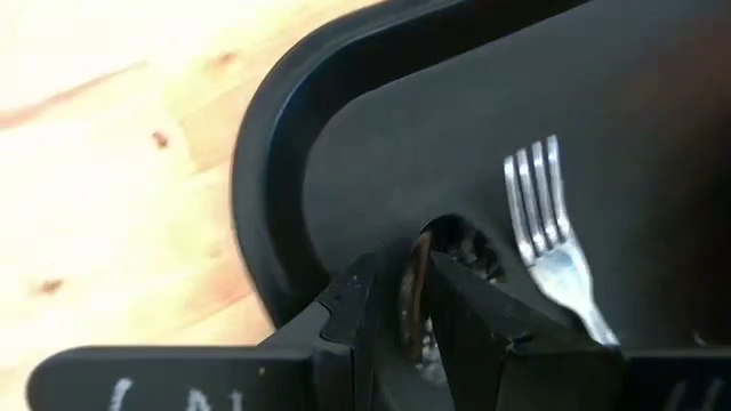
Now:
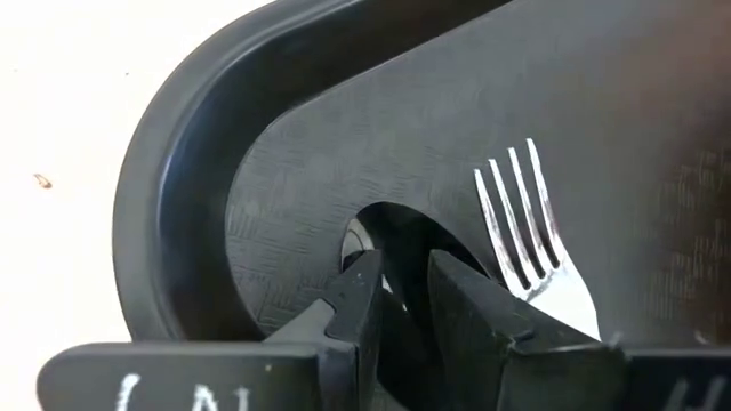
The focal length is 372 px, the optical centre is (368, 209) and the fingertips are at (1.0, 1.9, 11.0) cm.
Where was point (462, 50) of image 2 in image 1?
[500, 58]
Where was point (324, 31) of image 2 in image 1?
[391, 36]
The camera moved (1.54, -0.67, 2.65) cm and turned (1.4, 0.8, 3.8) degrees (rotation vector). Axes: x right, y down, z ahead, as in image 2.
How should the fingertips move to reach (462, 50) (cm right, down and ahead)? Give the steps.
In image 1: (500, 58)
Lens distortion: small
Without the rotation = (500, 58) rotated by (-1.4, -0.8, -3.8) degrees = (483, 61)
Disparity in x = 483 - 462 = 21 px
Pixels from centre = 483 - 368 = 115 px
Depth = (focal length · move right - pixels from centre · move ahead) / disparity = (372 · 1.54 - 115 · 2.65) / 21 = (572.88 - 304.75) / 21 = 268.13 / 21 = 12.8 cm
Right of the camera = (x - centre x) · depth / focal length = (462 - 368) · 12.8 / 372 = 3.2 cm
Down from the camera = (y - centre y) · depth / focal length = (50 - 209) · 12.8 / 372 = -5.5 cm
From the fingertips = (right, down, depth) - fingertips = (3.2, -5.5, 12.8) - (1.0, 1.9, 11.0) = (2.2, -7.4, 1.8) cm
Between the fingers? no
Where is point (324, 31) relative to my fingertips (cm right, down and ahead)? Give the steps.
In image 1: (391, 36)
Lens distortion: small
Without the rotation = (391, 36) rotated by (-1.4, -0.8, -3.8) degrees = (374, 46)
Disparity in x = 374 - 324 = 50 px
Pixels from centre = 374 - 368 = 6 px
Depth = (focal length · move right - pixels from centre · move ahead) / disparity = (372 · 1.54 - 6 · 2.65) / 50 = (572.88 - 15.9) / 50 = 556.98 / 50 = 11.1 cm
Right of the camera = (x - centre x) · depth / focal length = (324 - 368) · 11.1 / 372 = -1.3 cm
Down from the camera = (y - centre y) · depth / focal length = (31 - 209) · 11.1 / 372 = -5.3 cm
From the fingertips = (right, down, depth) - fingertips = (-1.3, -5.3, 11.1) - (1.0, 1.9, 11.0) = (-2.3, -7.2, 0.1) cm
Between the fingers? no
